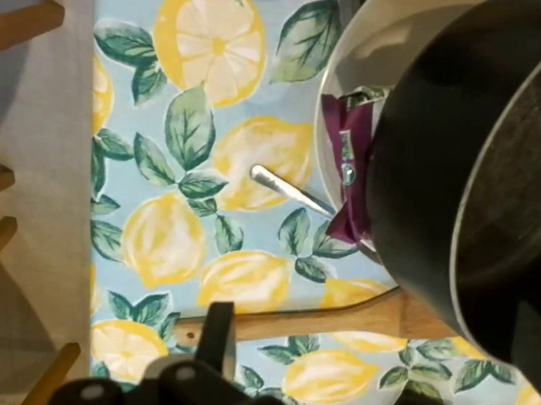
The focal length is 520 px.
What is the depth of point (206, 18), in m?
0.333
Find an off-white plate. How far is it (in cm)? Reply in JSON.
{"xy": [398, 21], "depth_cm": 31.2}
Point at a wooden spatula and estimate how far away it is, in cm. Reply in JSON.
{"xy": [395, 315], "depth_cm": 42.5}
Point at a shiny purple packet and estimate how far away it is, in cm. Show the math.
Location: (351, 110)
Edges: (337, 238), (355, 90)
Size in pixels = √((355 − 337)² + (238 − 90)²) = 149 px
Real size ≈ 8.2 cm
Depth = focal length × real size ÷ size in pixels = 520 × 8.2 ÷ 149 = 28.6 cm
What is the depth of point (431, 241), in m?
0.230
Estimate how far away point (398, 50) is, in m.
0.323
